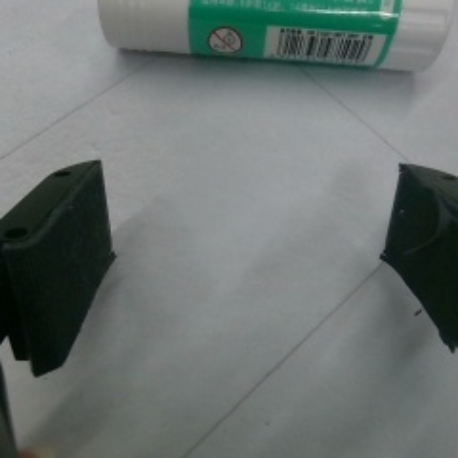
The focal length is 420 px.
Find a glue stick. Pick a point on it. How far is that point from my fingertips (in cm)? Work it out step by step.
Where the fingertips would meet: pixel (239, 211), depth ~ 10.8 cm
Glue stick: pixel (369, 33), depth ~ 11.3 cm
Forward = object depth - fingertip depth = 11.3 - 10.8 = 0.5 cm
Right of the fingertips ~ 3.6 cm
Down from the fingertips ~ -4.9 cm
Straight-line distance = sqrt(forward**2 + right**2 + down**2) = sqrt(0.5**2 + 3.6**2 + (-4.9)**2) = 6.1 cm
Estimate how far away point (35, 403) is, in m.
0.099
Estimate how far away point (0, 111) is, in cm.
12.7
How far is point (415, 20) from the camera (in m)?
0.110
